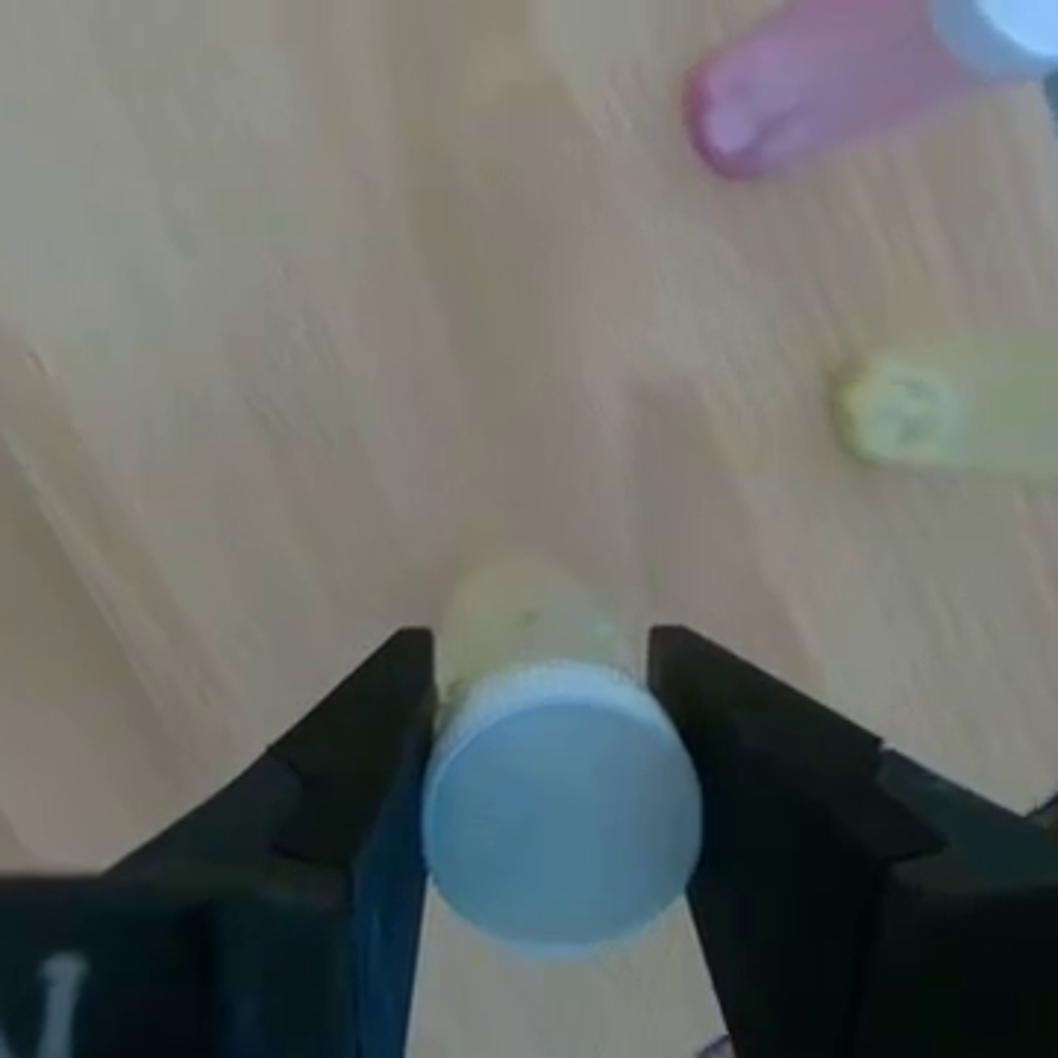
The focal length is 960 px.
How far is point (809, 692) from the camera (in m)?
0.175
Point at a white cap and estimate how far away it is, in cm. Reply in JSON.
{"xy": [562, 803], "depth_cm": 8.5}
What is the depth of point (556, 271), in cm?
15.6
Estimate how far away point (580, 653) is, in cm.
9.3
